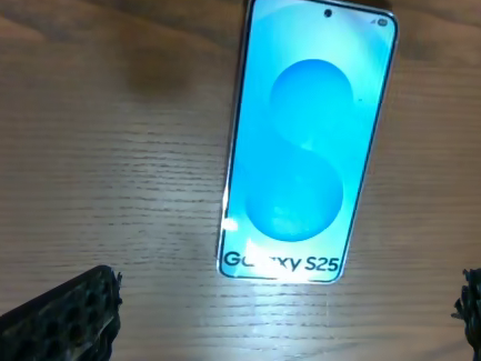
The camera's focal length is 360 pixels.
Prompt: Moving forward 250 mm along where it's aimed, does the hand stay short of the phone at <320, 40>?
Response: nope

Prompt: Side offset from my fingertips to the phone at <320, 40> in mm?
Response: right by 14 mm

Prompt: To aim straight at the phone at <320, 40>, how far up or down in the tool frame should the gripper travel in mm?
Response: up by 50 mm

